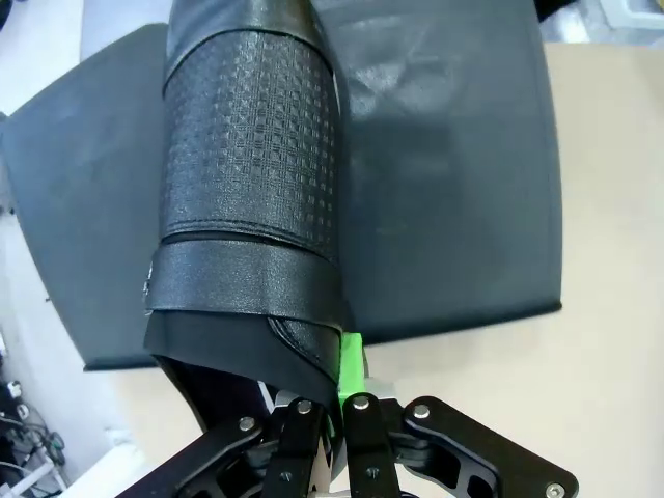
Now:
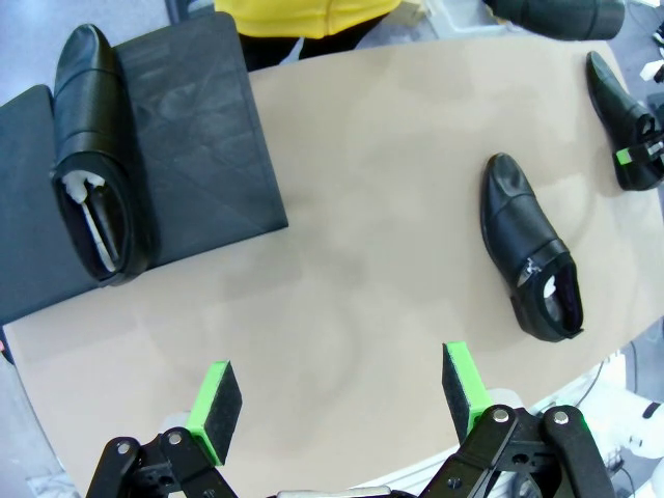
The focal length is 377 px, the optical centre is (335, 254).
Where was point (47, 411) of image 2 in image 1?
[151, 447]
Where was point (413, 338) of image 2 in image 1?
[620, 425]
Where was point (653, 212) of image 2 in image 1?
out of view
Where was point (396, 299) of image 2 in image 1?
[621, 382]
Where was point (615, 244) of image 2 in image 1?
out of view
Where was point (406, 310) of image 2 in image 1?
[625, 395]
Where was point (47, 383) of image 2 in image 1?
[155, 420]
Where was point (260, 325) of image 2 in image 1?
[467, 403]
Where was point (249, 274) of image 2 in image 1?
[469, 340]
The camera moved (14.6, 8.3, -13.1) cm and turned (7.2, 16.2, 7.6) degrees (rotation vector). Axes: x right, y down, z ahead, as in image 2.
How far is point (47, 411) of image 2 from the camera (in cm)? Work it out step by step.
Match in image 1: (151, 447)
Lens distortion: too large to triangulate
Depth by eye ≈ 41.1 cm
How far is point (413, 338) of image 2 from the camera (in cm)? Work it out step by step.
Match in image 1: (620, 425)
Lens distortion: too large to triangulate
Depth by eye ≈ 49.3 cm
